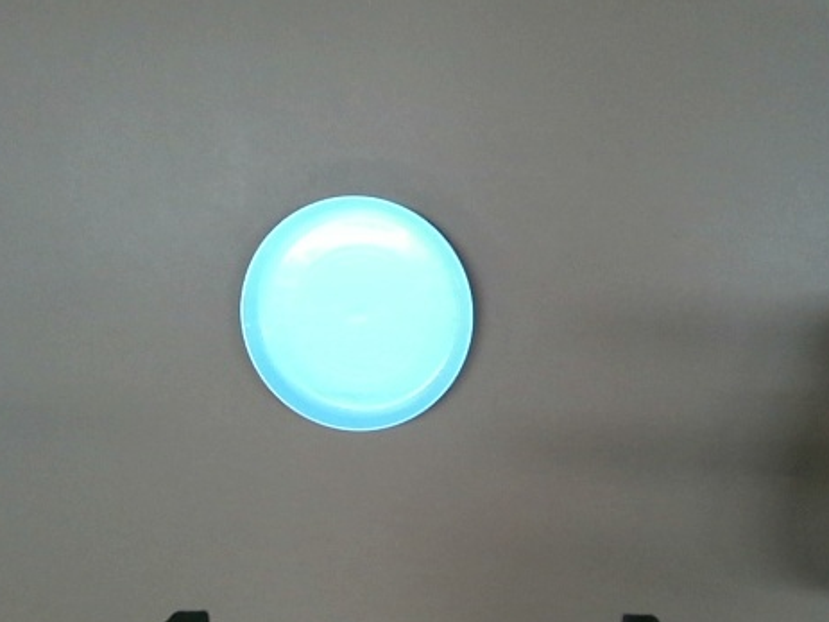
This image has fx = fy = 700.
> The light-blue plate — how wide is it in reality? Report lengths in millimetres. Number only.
186
